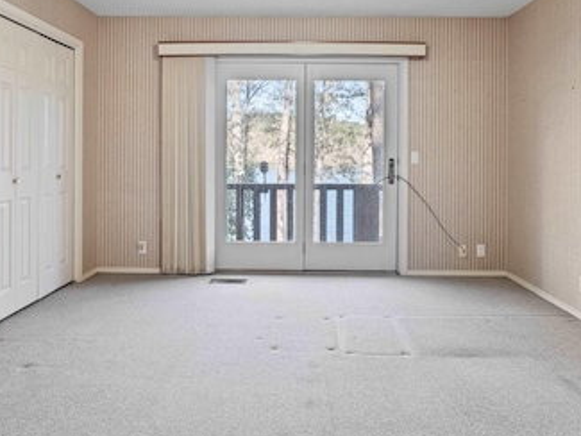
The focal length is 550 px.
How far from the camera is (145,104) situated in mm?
5173

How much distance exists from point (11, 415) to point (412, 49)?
4.21 meters

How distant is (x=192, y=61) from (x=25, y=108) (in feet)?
5.34

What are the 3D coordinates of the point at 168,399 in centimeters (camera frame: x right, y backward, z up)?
(-55, -259, -82)

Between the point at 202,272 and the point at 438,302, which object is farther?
the point at 202,272

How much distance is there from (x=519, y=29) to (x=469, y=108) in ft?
2.68

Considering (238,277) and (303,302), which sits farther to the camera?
(238,277)

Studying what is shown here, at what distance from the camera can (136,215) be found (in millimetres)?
5277

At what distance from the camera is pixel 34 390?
269 cm

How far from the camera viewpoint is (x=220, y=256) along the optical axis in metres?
5.41

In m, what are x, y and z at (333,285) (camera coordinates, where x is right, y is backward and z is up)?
(0.38, -4.87, -0.58)

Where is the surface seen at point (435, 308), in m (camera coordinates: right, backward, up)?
(1.08, -4.15, -0.66)

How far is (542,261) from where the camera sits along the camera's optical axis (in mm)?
4534

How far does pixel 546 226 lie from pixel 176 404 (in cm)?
332

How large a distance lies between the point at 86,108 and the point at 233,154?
1416 mm

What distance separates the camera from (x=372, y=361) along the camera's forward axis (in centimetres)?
306

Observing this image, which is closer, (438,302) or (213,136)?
(438,302)

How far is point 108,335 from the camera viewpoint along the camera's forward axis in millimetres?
3492

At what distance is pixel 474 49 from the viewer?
16.8 feet

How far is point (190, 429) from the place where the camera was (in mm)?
2302

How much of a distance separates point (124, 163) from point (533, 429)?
413 centimetres
